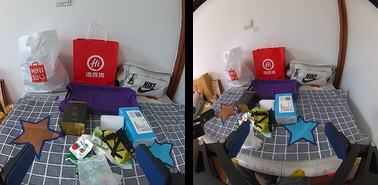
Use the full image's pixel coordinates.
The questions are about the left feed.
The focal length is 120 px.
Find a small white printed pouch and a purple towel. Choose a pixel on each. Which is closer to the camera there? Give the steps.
Small white printed pouch: at (81, 147), depth ~ 33.4 cm
Purple towel: at (101, 98), depth ~ 59.1 cm
Comparison: 33.4 < 59.1
Closer to the camera: small white printed pouch
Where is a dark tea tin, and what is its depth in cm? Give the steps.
Position in the image: (74, 118)
Edges: (62, 117), (85, 119)
Size in the image = sqrt((85 - 62)**2 + (119 - 117)**2) = 23 px
True size ~ 7.6 cm
Depth = focal length * true size / size in the image = 120 * 7.6 / 23 = 39.7 cm
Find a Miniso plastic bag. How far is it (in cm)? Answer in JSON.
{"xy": [41, 64], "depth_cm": 48.7}
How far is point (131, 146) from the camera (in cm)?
34.5
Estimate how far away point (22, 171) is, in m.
0.076
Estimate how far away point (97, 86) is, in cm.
63.4
